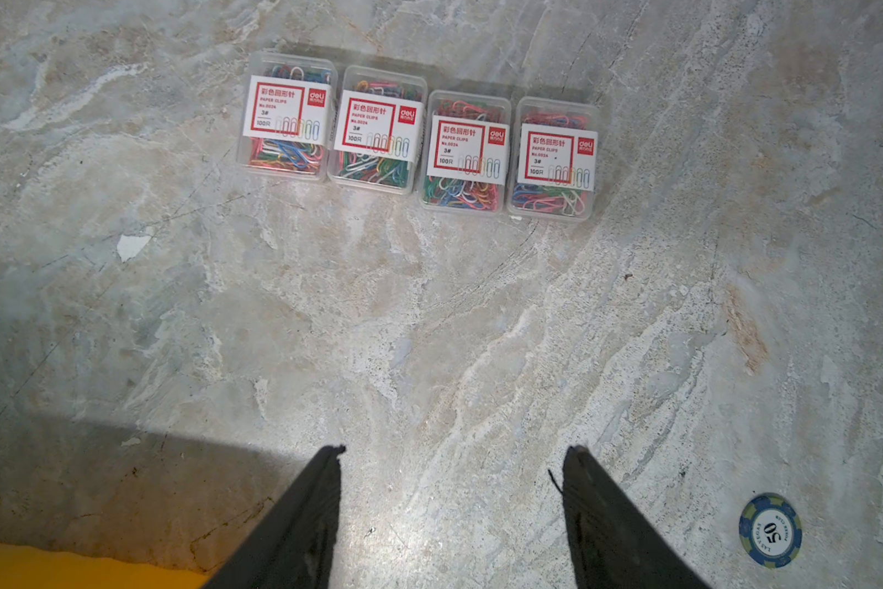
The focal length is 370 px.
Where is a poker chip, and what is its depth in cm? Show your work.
Position in the image: (770, 522)
Opposite edges: (747, 553), (793, 509)
Apparent size = sqrt((793 - 747)**2 + (553 - 509)**2) = 64 px
Physical size ~ 4.1 cm
Distance = focal length * physical size / apparent size = 370 * 4.1 / 64 = 23.7 cm
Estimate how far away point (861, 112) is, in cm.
26.8
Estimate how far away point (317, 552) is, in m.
0.084
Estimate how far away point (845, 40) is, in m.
0.273
